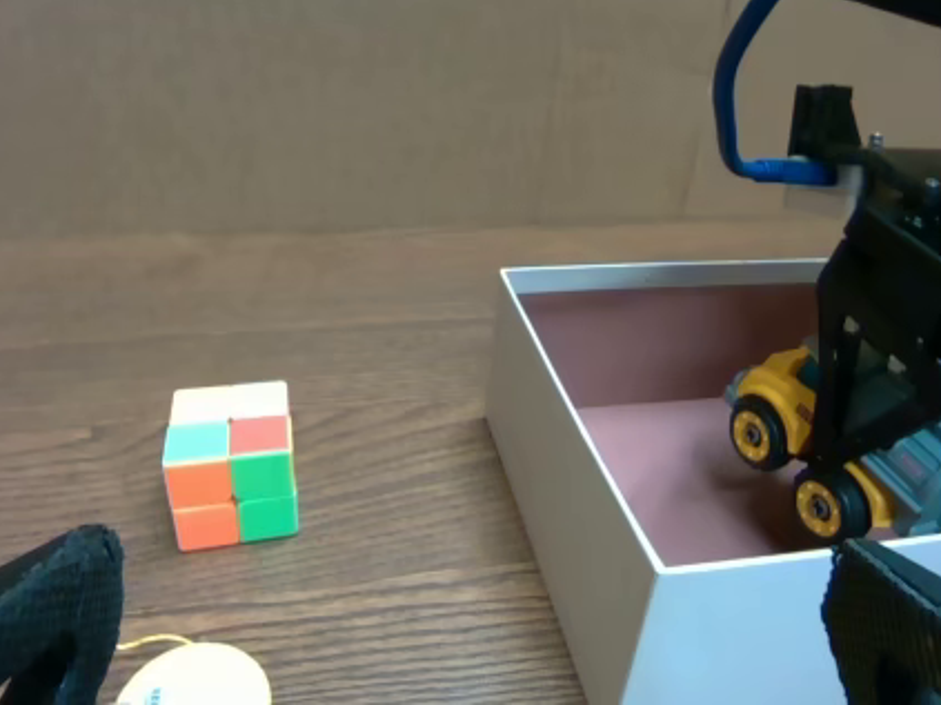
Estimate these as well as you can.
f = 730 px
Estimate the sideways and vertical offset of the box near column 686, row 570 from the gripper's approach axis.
right by 2 inches / down by 3 inches
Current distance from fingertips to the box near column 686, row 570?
5 inches
